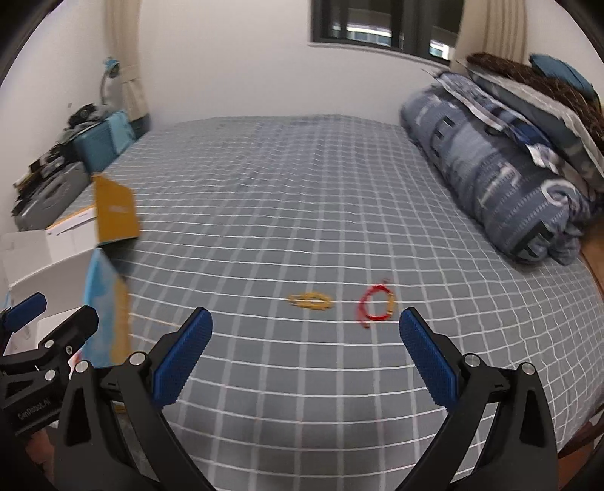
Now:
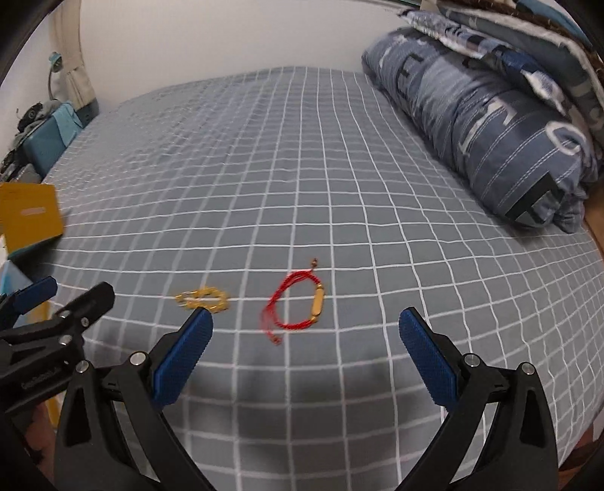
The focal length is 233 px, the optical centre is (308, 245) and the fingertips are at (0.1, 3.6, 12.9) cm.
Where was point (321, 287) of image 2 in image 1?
[393, 295]
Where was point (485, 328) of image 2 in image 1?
[492, 325]
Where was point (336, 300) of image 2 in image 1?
[401, 304]
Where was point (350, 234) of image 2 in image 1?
[405, 264]
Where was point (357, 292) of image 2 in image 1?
[413, 300]
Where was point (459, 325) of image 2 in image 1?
[476, 324]
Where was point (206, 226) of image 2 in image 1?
[301, 250]
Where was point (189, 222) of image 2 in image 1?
[285, 245]
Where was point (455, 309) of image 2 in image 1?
[473, 313]
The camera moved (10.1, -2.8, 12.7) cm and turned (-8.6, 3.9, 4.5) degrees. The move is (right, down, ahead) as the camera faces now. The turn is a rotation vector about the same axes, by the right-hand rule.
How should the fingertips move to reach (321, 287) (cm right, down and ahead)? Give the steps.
Same point in image 1: (393, 295)
Lens distortion: too large to triangulate
Depth ≈ 24.2 cm
Right of the camera = (x − centre x) × depth / focal length = (321 − 308) × 24.2 / 233 = 1.4 cm
Down from the camera = (y − centre y) × depth / focal length = (287 − 245) × 24.2 / 233 = 4.4 cm
From the fingertips = (right, down, depth) − fingertips = (1.4, 4.4, 24.2) − (0.1, 3.6, 12.9) = (1.3, 0.8, 11.3) cm
Is that point where the fingertips would close? no
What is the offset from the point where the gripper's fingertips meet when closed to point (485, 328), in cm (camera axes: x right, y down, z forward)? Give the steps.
Same point in image 1: (492, 325)
Lens distortion: too large to triangulate
Depth ≈ 20.1 cm
Right of the camera ≈ 20.8 cm
Down from the camera ≈ 9.7 cm
From the fingertips = (right, down, depth) − fingertips = (20.8, 9.7, 20.1) − (0.1, 3.6, 12.9) = (20.7, 6.1, 7.2) cm
Is that point where the fingertips would close? no
